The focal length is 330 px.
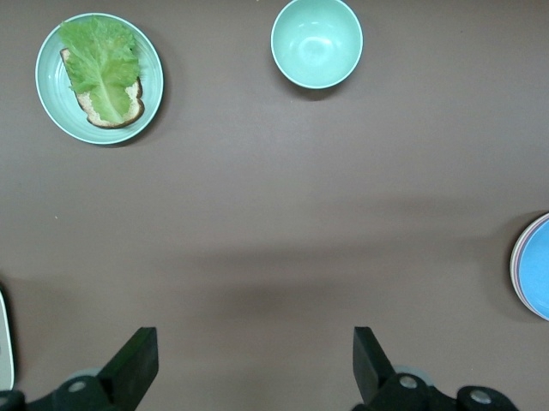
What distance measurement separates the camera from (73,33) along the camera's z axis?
500mm

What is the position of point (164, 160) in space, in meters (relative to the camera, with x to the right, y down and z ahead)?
(-0.187, -0.081, 0.550)

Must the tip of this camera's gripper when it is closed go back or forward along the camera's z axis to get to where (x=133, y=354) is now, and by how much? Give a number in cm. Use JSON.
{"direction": "back", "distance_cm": 3.8}

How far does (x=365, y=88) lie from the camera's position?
21.17 inches

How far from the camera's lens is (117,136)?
0.533m

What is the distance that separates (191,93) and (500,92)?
50.4 cm

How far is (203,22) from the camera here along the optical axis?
1.728 ft

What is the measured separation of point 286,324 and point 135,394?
0.476 meters

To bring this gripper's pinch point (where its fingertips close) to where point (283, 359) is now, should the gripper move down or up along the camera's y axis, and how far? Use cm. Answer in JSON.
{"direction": "down", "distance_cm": 20.5}

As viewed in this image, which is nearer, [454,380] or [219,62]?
[219,62]

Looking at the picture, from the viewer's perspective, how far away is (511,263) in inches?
21.78

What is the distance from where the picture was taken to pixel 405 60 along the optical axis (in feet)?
1.747

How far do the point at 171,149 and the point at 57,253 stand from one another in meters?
0.269

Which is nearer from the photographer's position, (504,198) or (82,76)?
(82,76)

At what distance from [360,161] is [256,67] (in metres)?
0.229

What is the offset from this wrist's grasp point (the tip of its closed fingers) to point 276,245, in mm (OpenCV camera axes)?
(9, -1, 401)

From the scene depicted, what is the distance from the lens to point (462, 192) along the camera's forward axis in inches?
21.90

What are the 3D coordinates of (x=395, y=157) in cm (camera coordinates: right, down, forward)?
(19.7, -8.7, 55.0)

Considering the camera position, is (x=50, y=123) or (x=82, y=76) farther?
(x=50, y=123)

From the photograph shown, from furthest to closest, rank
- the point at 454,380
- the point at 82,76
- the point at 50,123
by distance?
the point at 454,380, the point at 50,123, the point at 82,76

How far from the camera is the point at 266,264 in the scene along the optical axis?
1.866 feet

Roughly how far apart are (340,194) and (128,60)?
395mm

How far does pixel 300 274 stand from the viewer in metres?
0.571

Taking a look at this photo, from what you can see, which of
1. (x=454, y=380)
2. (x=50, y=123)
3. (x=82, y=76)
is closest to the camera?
(x=82, y=76)

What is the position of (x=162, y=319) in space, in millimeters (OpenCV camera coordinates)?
(-201, 194, 581)

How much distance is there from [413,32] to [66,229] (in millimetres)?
661

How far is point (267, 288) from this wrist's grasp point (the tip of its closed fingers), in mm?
416
